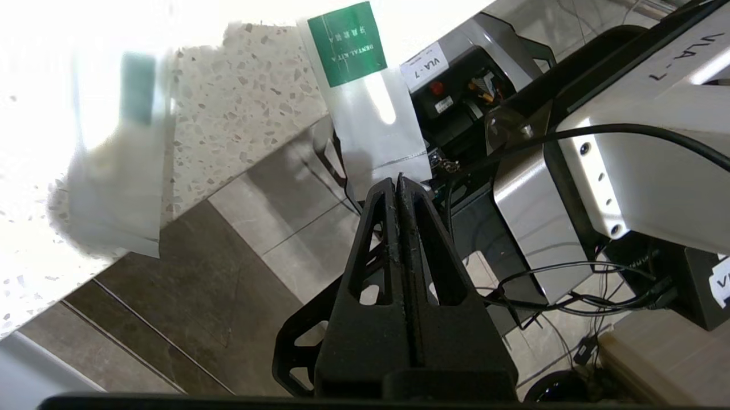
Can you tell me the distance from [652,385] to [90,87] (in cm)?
202.8

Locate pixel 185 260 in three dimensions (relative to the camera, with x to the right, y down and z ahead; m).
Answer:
(-0.370, 0.107, 0.765)

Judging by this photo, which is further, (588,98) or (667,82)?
(588,98)

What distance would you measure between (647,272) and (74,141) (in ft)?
1.537

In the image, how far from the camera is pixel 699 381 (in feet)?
4.896

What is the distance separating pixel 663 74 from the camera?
0.904ft

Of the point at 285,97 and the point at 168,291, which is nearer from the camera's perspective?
the point at 285,97

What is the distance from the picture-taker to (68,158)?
0.519ft

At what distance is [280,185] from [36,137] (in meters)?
0.977

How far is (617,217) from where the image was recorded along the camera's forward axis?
336 mm

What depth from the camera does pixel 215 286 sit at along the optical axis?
806 mm

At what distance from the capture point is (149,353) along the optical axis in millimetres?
517

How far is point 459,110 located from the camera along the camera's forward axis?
874mm

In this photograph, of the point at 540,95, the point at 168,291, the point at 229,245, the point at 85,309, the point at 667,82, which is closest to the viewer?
the point at 667,82

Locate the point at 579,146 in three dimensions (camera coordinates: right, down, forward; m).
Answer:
(0.173, -0.050, 0.300)

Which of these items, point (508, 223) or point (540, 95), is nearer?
point (508, 223)

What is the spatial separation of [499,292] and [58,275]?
0.313 metres

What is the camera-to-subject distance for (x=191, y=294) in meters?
0.706

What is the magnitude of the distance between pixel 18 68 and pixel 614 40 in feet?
1.571

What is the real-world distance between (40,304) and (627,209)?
41.5 centimetres

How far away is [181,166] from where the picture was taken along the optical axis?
6.70 inches

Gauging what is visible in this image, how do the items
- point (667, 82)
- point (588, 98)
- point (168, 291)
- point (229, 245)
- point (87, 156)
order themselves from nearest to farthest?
1. point (87, 156)
2. point (667, 82)
3. point (588, 98)
4. point (168, 291)
5. point (229, 245)

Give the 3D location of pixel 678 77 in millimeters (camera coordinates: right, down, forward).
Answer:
(224, -94, 264)
